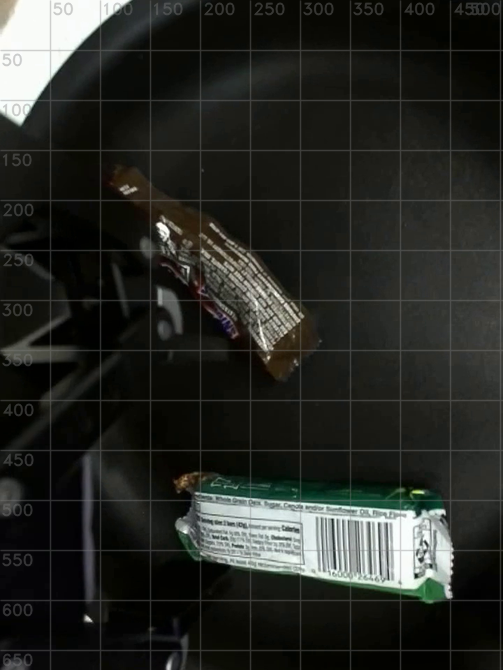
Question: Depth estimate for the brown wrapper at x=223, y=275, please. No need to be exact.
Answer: 20cm

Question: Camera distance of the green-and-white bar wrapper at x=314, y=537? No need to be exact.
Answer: 21cm

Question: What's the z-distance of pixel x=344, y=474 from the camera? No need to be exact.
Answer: 23cm

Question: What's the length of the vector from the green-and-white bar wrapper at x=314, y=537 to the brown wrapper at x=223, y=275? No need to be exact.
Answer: 11cm

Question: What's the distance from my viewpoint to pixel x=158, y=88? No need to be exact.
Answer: 23cm

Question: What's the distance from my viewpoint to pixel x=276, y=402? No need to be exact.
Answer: 24cm

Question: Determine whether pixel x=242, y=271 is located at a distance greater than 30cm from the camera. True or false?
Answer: false

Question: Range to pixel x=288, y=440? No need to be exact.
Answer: 24cm

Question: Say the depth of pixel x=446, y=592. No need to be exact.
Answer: 18cm

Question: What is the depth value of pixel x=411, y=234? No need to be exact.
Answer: 21cm

